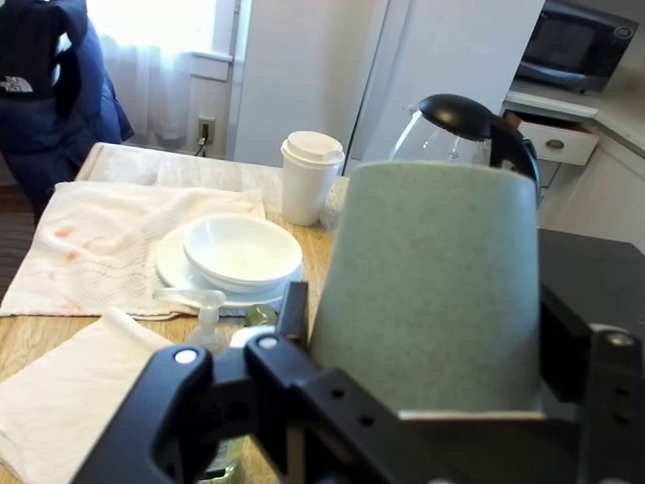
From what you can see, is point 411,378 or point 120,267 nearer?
point 411,378

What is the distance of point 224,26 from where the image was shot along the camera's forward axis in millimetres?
2031

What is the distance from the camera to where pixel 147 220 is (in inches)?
24.18

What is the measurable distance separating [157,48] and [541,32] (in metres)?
1.49

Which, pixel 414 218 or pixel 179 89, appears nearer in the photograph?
pixel 414 218

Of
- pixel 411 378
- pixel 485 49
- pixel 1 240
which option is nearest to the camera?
pixel 411 378

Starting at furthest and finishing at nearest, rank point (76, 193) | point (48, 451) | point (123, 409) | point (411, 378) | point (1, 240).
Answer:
1. point (1, 240)
2. point (76, 193)
3. point (48, 451)
4. point (411, 378)
5. point (123, 409)

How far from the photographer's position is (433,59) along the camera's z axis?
4.947 ft

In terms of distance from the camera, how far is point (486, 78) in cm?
154.8

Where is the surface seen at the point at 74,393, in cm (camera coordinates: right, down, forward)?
(-20.7, 12.7, 41.2)

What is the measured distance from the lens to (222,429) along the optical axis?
0.12 meters

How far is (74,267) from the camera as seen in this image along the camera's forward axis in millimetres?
527

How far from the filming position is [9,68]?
1.18m

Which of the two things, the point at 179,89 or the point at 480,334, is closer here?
the point at 480,334

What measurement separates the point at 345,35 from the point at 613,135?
103.7cm

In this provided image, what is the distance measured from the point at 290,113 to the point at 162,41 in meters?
0.82

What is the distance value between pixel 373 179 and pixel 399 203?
1.1cm

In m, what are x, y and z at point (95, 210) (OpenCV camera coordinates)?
(-0.281, -0.039, 0.612)

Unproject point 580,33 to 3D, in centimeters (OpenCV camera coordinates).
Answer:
(94.7, -76.3, 181.6)

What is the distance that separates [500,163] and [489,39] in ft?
3.40

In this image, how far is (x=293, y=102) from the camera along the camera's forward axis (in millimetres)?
1584

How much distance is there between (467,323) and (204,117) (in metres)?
2.25

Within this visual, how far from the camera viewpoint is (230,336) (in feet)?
1.65
